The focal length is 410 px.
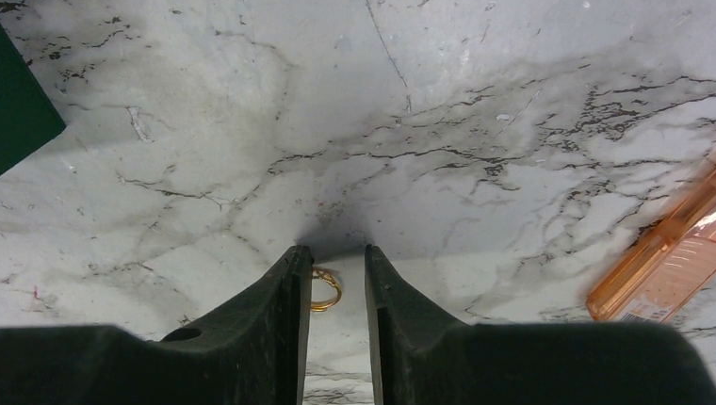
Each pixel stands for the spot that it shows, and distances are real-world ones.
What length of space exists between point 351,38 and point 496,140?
0.176ft

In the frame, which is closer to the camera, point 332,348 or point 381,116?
point 381,116

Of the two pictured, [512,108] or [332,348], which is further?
[332,348]

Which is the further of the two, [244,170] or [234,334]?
[244,170]

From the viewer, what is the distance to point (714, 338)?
7.11 inches

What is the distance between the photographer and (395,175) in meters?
0.13

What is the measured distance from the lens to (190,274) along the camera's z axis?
6.22 inches

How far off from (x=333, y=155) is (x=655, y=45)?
9.4 cm

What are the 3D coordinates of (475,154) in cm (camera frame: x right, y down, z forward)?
(3.7, -1.5, 12.9)

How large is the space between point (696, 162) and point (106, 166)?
0.19 metres

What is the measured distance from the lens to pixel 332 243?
0.489ft

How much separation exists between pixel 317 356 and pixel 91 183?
0.12 metres

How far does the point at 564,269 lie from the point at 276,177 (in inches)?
4.46

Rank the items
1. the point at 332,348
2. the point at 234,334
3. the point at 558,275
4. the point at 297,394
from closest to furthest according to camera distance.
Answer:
the point at 234,334 → the point at 297,394 → the point at 558,275 → the point at 332,348

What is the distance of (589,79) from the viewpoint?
0.378ft

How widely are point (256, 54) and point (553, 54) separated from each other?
0.08 metres

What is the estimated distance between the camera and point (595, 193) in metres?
0.14

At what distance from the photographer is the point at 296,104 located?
119 millimetres

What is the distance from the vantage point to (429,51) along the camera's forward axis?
0.11 metres

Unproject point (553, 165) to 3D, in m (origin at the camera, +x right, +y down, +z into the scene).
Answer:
(0.062, -0.012, 0.131)

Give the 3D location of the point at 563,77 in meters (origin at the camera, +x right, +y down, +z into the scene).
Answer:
(0.058, -0.035, 0.115)

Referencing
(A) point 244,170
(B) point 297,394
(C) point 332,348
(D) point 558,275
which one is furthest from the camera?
(C) point 332,348

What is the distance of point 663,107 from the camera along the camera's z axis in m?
0.12
